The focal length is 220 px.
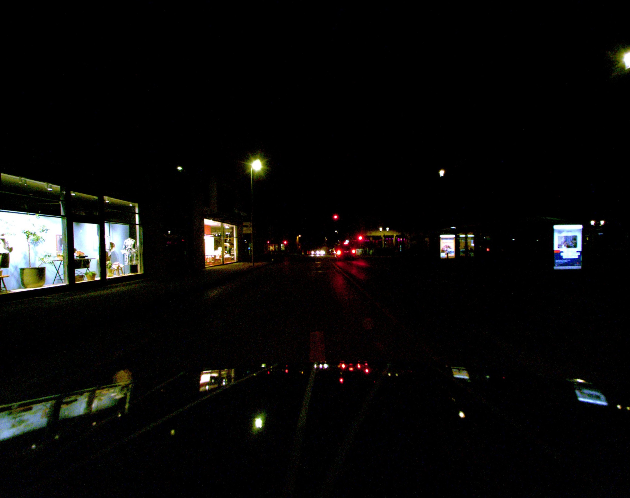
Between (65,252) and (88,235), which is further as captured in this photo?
(88,235)

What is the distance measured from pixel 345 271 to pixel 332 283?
4.64m

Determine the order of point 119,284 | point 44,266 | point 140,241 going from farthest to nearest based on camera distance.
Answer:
point 140,241 > point 119,284 > point 44,266

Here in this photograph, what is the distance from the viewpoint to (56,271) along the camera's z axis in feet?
25.2

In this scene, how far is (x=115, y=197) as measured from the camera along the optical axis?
896cm

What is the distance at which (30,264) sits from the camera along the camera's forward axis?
6.99 m

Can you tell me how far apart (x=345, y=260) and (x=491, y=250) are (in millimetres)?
13424

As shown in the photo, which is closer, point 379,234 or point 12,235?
point 12,235

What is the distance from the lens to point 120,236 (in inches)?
396

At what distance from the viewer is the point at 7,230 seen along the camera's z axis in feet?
21.2

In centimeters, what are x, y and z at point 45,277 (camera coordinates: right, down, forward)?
(-893, 86, 730)

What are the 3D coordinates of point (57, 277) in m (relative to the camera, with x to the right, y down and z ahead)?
(-8.95, 0.91, 7.65)

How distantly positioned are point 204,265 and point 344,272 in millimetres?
9728

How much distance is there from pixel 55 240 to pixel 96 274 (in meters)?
1.85

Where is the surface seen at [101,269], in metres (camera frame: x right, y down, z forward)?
(-8.14, 0.67, 8.38)

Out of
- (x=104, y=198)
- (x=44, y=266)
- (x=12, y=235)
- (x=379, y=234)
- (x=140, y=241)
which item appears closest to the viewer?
(x=12, y=235)

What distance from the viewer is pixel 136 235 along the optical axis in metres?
10.3

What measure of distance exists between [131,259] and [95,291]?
2.30 metres

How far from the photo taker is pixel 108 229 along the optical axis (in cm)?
955

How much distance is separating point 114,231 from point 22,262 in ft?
10.5

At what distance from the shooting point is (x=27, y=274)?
654 cm

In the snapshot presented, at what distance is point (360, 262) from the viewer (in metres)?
21.6

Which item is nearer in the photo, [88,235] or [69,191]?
[69,191]
